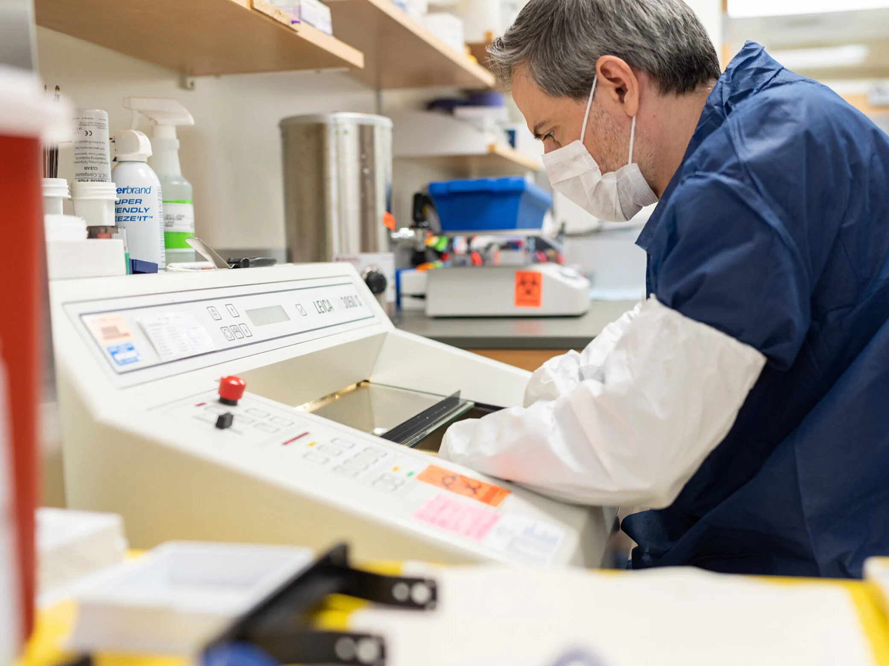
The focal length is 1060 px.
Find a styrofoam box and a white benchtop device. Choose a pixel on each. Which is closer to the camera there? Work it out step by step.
Styrofoam box: at (182, 596), depth: about 80.1 cm
White benchtop device: at (288, 420), depth: about 112.6 cm
Compare the depths: 80.1 < 112.6
Answer: styrofoam box
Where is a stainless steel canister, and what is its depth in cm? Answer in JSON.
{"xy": [337, 185], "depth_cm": 212.4}
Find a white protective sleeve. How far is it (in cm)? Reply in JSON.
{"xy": [620, 419], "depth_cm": 109.0}
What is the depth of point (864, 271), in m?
1.209
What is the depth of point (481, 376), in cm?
161.7
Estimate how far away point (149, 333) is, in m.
1.143
